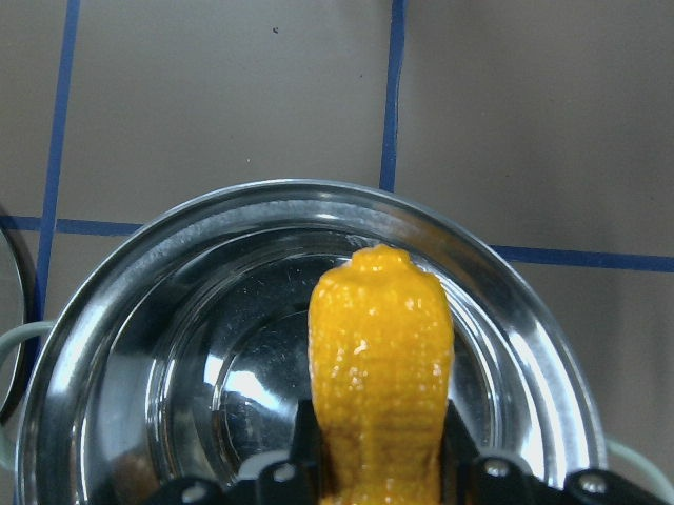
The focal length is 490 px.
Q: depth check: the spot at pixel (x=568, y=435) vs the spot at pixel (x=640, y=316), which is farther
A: the spot at pixel (x=640, y=316)
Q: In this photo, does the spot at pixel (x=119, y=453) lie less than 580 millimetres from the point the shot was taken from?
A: yes
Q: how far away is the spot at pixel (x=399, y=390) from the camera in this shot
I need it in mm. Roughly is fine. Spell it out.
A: one hundred thirty-six millimetres
